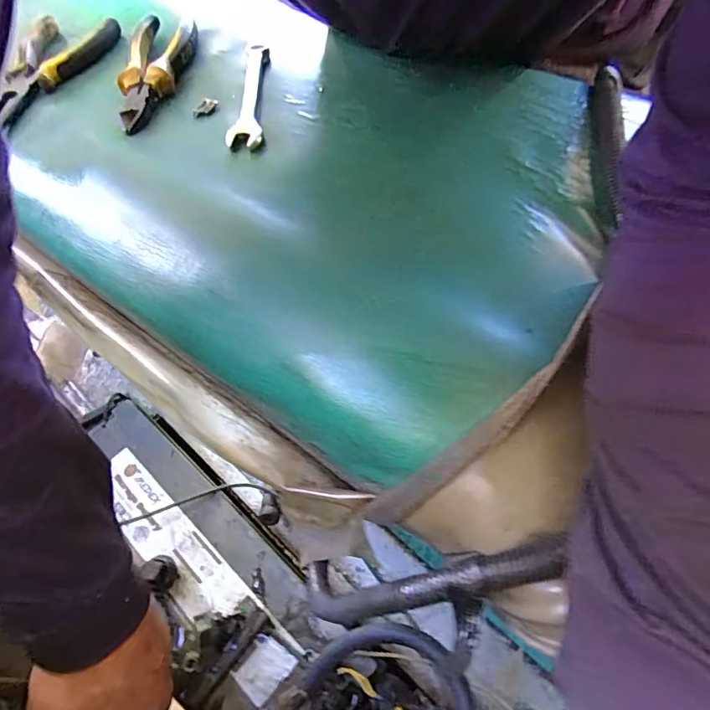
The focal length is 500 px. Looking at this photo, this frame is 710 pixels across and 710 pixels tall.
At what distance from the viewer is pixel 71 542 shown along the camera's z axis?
28.8 cm

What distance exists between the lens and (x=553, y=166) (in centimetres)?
32.3

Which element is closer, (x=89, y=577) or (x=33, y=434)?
(x=33, y=434)

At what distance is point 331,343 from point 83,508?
0.592 ft

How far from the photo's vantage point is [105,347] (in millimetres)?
358

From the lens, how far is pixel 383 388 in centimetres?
25.2

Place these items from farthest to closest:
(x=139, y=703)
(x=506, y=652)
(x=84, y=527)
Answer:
(x=506, y=652) > (x=139, y=703) > (x=84, y=527)

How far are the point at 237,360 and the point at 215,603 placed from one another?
282mm

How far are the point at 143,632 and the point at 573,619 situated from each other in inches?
11.14

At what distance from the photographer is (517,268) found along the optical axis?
0.967 feet

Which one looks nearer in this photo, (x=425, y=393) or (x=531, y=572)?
(x=531, y=572)

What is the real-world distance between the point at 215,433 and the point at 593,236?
0.27 m

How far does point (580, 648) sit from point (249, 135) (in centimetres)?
35.3

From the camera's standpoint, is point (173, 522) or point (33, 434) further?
point (173, 522)

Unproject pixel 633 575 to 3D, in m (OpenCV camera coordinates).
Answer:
(0.097, 0.077, 0.175)

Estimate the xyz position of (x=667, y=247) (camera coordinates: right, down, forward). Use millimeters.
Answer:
(141, -49, 227)

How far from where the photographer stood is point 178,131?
1.274 ft

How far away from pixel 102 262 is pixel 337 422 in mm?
205

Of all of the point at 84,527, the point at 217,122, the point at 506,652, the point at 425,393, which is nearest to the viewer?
the point at 425,393

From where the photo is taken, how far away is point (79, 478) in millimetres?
293

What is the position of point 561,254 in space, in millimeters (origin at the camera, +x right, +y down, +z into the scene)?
(122, -59, 297)

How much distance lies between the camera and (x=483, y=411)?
241 mm

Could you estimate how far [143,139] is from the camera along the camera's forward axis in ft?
1.28
